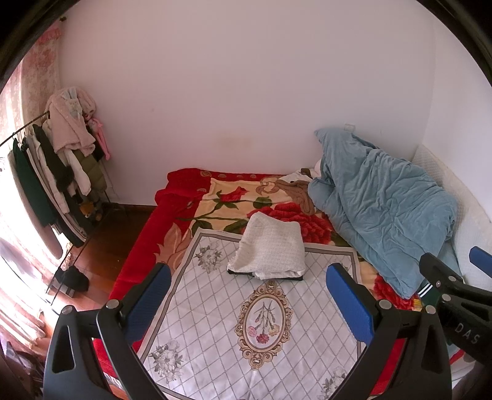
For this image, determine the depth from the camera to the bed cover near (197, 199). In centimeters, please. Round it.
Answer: Estimated at 126 cm.
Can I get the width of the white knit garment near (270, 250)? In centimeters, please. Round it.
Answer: 30 cm, roughly.
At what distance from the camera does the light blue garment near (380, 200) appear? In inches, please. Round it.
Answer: 34 in or so.
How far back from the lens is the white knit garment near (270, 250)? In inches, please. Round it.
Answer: The camera is 31 in from the white knit garment near (270, 250).
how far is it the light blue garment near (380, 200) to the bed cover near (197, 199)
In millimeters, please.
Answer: Straight line: 1152 mm.
